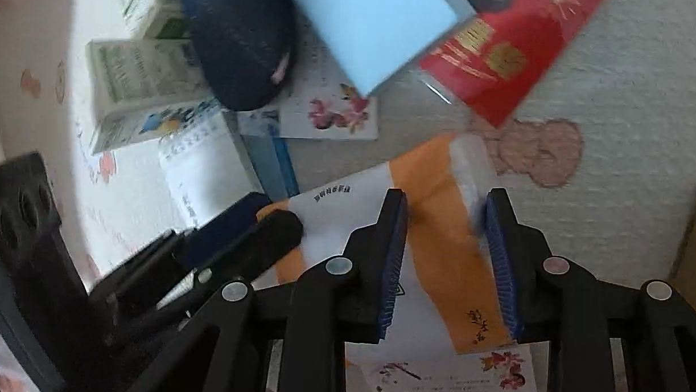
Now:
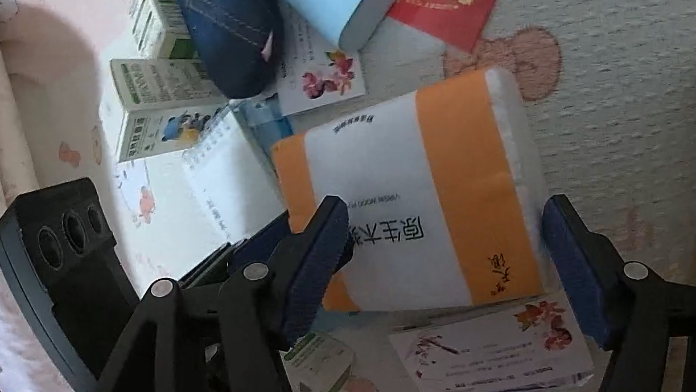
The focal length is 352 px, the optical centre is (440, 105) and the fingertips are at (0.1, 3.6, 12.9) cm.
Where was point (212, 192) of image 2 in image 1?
[189, 187]
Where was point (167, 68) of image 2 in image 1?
[152, 52]
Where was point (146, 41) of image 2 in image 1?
[133, 11]
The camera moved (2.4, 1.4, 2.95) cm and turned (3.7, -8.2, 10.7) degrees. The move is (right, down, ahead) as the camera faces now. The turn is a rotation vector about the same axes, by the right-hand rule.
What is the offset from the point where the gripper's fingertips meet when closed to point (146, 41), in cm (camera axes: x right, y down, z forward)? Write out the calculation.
Match in image 1: (133, 11)
Lens distortion: too large to triangulate
Depth ≈ 17.0 cm
Right of the camera ≈ -19.6 cm
Down from the camera ≈ -4.2 cm
From the fingertips = (right, down, depth) - fingertips = (-19.6, -4.2, 17.0) - (0.1, 3.6, 12.9) = (-19.7, -7.8, 4.1) cm
Between the fingers? no
